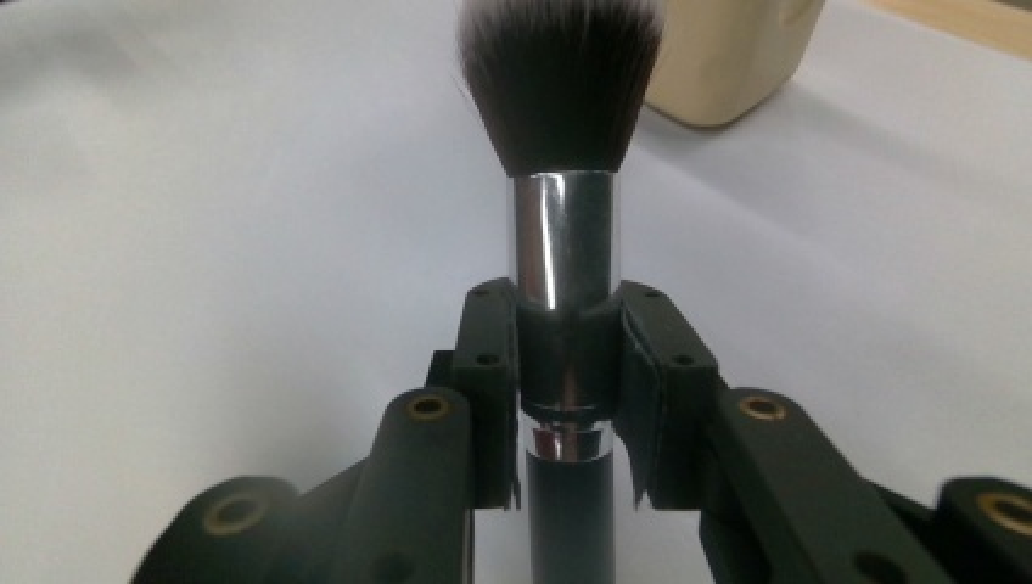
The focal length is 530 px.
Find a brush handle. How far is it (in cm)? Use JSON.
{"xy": [568, 485], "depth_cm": 9.3}
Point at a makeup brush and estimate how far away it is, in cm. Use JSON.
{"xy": [556, 54], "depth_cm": 8.1}
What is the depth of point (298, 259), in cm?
23.0
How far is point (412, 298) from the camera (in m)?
0.214
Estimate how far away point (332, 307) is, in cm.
21.3
